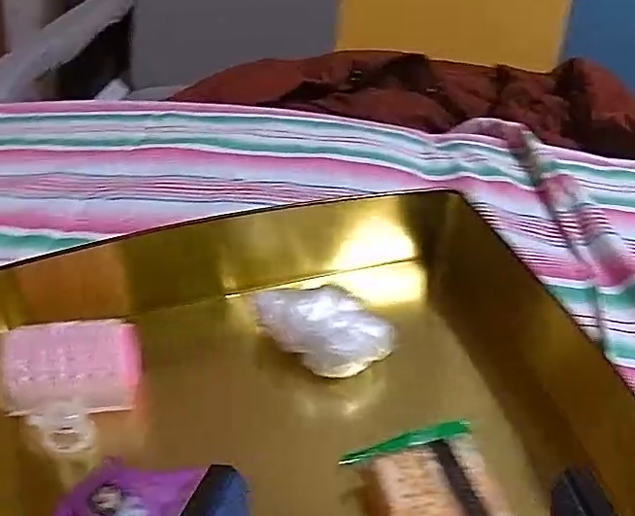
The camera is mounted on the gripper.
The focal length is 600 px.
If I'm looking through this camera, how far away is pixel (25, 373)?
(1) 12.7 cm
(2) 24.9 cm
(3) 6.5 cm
2

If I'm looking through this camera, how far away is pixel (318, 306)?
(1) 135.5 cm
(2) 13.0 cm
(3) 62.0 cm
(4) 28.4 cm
4

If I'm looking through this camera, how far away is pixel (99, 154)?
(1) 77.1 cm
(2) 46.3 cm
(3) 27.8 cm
2

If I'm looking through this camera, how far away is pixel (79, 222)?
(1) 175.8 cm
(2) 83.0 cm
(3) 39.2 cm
3

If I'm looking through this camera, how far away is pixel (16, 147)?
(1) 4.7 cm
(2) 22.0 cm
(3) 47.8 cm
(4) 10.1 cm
3

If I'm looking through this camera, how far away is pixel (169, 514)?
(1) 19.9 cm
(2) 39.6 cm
1

